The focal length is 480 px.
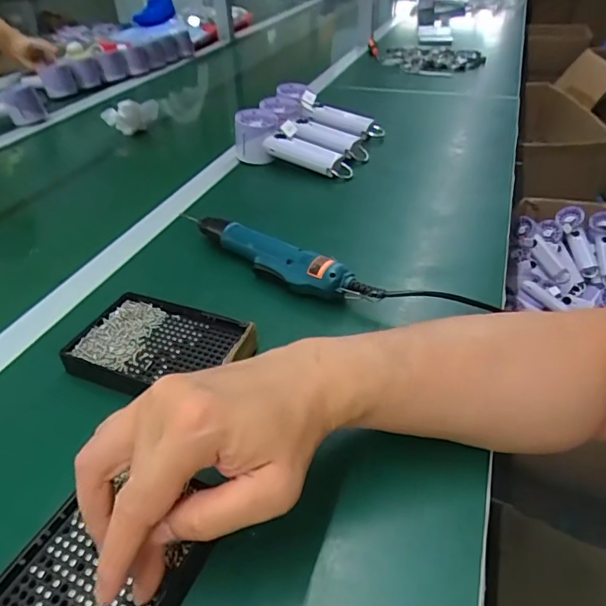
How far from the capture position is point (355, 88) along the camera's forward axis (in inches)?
41.49

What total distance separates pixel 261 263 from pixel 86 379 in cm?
19.5

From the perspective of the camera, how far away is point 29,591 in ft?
0.85

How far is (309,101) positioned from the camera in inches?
31.25

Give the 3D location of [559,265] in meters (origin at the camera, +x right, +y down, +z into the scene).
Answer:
(0.613, -0.090, 1.144)

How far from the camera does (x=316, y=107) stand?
786mm

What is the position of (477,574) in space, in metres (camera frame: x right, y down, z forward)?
(0.099, 0.153, 0.270)

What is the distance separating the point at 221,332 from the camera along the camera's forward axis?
415 millimetres

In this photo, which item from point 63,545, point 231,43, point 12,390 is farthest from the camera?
point 231,43

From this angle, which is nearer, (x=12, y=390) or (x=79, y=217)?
(x=12, y=390)

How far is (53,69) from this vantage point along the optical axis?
102.2cm

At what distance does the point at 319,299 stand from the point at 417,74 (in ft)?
2.71

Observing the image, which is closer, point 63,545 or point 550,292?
point 63,545

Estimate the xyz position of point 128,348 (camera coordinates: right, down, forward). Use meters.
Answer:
(-0.146, 0.038, 0.400)

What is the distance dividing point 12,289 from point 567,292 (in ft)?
4.16

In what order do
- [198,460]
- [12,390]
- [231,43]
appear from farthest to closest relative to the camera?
[231,43]
[12,390]
[198,460]

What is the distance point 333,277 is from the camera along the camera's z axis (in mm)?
444

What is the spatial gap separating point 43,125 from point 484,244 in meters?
0.87

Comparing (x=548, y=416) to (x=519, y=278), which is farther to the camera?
(x=519, y=278)

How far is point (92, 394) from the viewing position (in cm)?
39.3

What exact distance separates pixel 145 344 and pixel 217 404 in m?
0.20

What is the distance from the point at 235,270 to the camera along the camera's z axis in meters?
0.52

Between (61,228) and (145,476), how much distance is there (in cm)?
96.4
